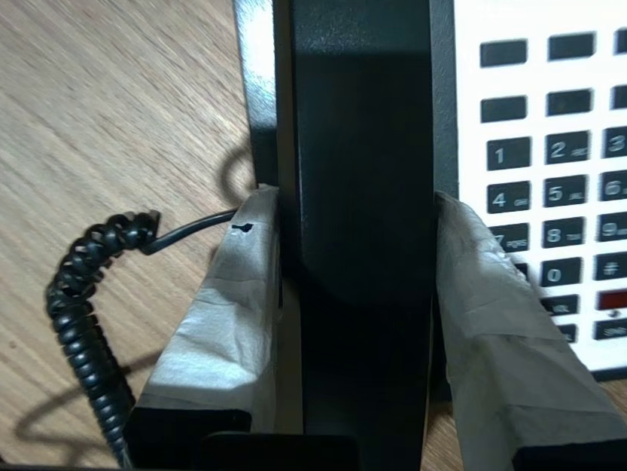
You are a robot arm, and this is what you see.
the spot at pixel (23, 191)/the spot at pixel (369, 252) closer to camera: The spot at pixel (369, 252).
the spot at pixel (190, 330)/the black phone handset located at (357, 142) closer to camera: The spot at pixel (190, 330).
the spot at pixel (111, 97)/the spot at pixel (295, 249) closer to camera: The spot at pixel (295, 249).
